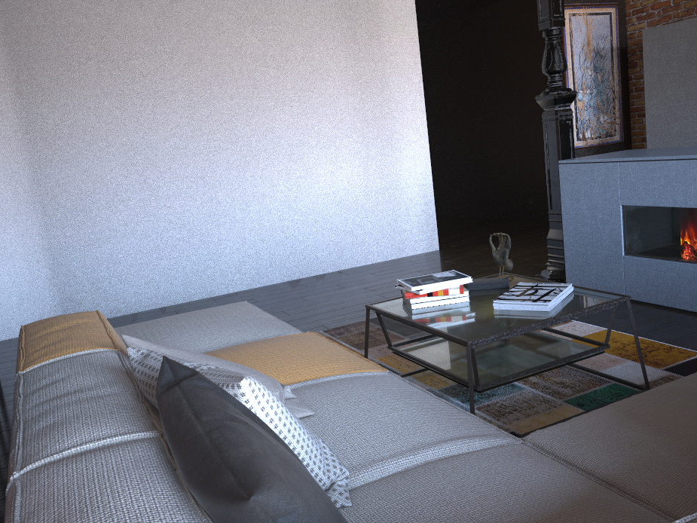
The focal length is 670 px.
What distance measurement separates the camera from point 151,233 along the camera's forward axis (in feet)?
17.3

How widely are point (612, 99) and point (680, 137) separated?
4.19 ft

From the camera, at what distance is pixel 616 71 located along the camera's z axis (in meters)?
7.10

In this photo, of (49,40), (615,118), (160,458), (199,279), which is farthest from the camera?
(615,118)

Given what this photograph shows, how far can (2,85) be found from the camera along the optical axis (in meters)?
4.74

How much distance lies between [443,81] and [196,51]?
404cm

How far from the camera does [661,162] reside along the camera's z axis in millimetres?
3541

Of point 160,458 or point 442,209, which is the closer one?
point 160,458

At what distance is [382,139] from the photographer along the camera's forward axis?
6.06m

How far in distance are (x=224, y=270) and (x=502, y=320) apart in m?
3.51

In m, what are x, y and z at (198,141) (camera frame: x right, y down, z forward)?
(-1.20, -0.96, 5.36)

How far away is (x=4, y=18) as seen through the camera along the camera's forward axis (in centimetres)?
470

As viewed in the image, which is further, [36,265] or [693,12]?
[693,12]

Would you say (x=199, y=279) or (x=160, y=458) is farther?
(x=199, y=279)

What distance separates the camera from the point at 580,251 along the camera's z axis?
4.20 metres

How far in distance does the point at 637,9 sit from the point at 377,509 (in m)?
7.17

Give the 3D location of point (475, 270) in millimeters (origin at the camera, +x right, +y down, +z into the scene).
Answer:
(1009, 75, 5283)

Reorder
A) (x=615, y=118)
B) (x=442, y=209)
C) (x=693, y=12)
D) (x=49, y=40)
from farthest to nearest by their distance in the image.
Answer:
(x=442, y=209) → (x=615, y=118) → (x=693, y=12) → (x=49, y=40)

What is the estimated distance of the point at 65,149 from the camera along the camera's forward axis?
4.95m

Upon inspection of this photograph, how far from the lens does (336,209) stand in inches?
234

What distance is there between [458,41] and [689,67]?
2933 mm

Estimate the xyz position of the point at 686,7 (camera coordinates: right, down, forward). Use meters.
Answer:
(3.29, -2.48, 6.50)

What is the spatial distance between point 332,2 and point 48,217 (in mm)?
2905
